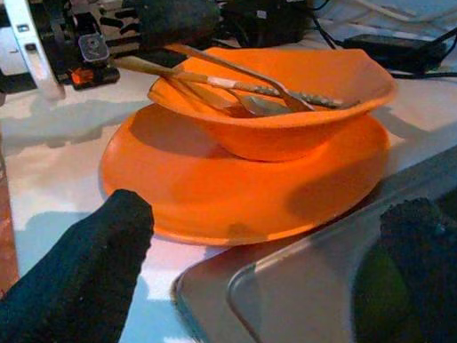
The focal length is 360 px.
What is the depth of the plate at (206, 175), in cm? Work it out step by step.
Real span ~ 19.4 cm
Edges: (100, 170), (375, 184)
Span in pixels = sqrt((375 - 100)**2 + (184 - 170)**2) = 275 px
Distance from the camera = focal length * real span / span in pixels = 360 * 19.4 / 275 = 25.4 cm
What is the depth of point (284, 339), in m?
0.157
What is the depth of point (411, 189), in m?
0.254
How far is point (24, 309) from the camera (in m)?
0.058
